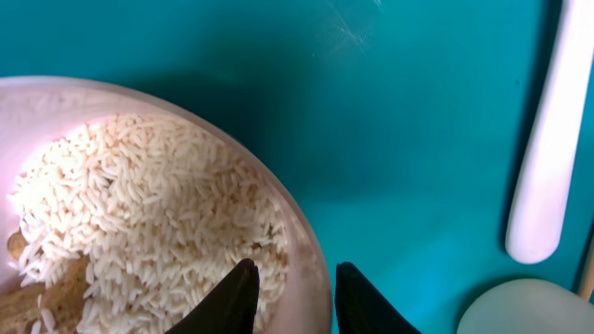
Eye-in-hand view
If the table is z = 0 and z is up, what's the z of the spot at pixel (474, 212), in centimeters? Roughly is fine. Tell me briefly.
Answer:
Relative to the table, the height of the spot at pixel (474, 212) is 0 centimetres.
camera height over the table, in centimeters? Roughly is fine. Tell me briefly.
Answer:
The lens's height over the table is 11 centimetres.
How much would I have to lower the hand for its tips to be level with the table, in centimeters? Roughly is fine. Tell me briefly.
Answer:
To bring its tips level with the table, the hand must descend 3 centimetres.
